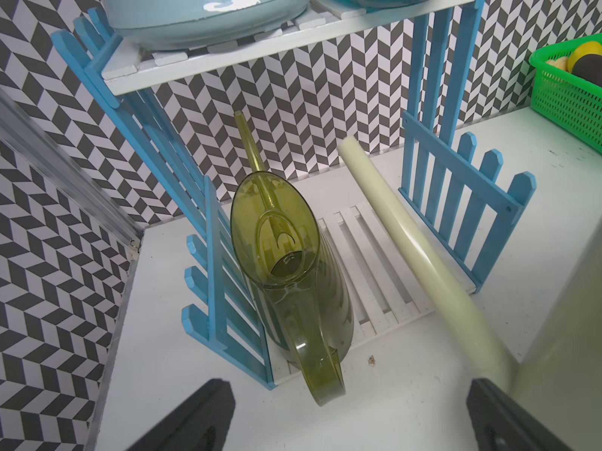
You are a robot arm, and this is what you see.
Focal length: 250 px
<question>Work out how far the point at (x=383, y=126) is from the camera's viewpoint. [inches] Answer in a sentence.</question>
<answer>The point at (x=383, y=126) sits about 21.6 inches away.</answer>
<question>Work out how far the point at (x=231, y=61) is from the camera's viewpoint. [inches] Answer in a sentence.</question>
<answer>The point at (x=231, y=61) sits about 5.9 inches away.</answer>
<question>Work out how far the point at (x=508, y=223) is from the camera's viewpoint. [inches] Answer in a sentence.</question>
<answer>The point at (x=508, y=223) sits about 8.9 inches away.</answer>
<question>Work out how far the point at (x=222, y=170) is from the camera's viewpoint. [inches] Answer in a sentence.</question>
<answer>The point at (x=222, y=170) sits about 21.0 inches away.</answer>
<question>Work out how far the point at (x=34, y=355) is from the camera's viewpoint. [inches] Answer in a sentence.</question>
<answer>The point at (x=34, y=355) sits about 13.6 inches away.</answer>
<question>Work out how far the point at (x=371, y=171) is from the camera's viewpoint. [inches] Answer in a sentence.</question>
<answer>The point at (x=371, y=171) sits about 8.8 inches away.</answer>
